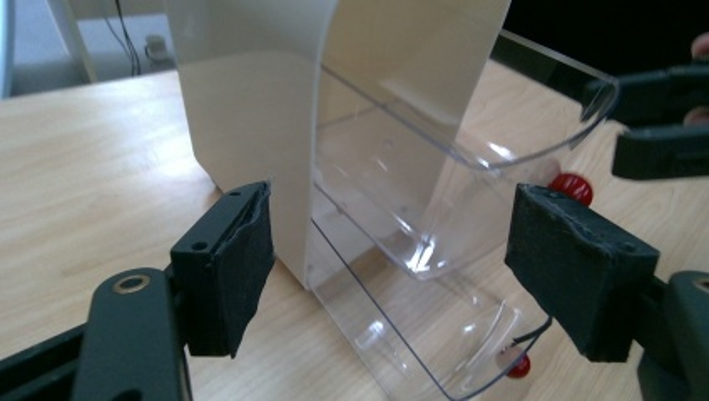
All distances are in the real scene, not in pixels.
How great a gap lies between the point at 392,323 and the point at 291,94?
164 millimetres

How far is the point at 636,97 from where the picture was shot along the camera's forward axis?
20.3 centimetres

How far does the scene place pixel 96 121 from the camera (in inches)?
13.85

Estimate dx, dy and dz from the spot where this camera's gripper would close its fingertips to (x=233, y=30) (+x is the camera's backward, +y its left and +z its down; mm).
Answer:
(-59, 67, -82)

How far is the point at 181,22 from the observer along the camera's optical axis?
0.701 feet

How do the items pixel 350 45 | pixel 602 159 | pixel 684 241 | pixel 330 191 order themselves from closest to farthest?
pixel 350 45, pixel 330 191, pixel 684 241, pixel 602 159

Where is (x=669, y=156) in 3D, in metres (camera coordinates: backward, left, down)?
(-0.156, -0.137, -0.019)

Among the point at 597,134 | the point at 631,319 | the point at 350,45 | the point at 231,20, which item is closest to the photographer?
the point at 631,319

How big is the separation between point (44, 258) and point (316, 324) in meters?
0.187

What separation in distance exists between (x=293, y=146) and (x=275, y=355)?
129mm

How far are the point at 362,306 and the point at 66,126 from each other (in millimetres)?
325

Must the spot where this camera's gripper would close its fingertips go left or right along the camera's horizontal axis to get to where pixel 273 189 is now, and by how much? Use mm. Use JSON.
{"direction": "left", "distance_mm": 55}

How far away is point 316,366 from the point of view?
0.706 feet

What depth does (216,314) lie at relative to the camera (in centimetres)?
6.4

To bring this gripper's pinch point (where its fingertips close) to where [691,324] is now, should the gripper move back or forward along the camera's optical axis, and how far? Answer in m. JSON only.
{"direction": "back", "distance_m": 0.057}

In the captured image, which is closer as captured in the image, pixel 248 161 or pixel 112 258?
pixel 248 161

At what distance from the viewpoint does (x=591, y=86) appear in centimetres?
20.6

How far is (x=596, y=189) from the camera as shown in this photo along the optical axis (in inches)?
15.39

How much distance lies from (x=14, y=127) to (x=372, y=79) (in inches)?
12.84

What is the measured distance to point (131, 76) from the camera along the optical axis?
1.557 meters

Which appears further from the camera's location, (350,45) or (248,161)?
(350,45)

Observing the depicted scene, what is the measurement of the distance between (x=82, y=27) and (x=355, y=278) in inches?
85.98

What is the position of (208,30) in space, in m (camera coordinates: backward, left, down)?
(-0.190, 0.077, -0.090)

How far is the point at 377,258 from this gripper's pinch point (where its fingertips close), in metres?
0.173

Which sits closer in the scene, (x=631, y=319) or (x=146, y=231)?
(x=631, y=319)

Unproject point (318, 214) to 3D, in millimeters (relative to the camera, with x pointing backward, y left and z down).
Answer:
(-301, 30, 12)

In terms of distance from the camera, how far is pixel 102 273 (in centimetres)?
23.8
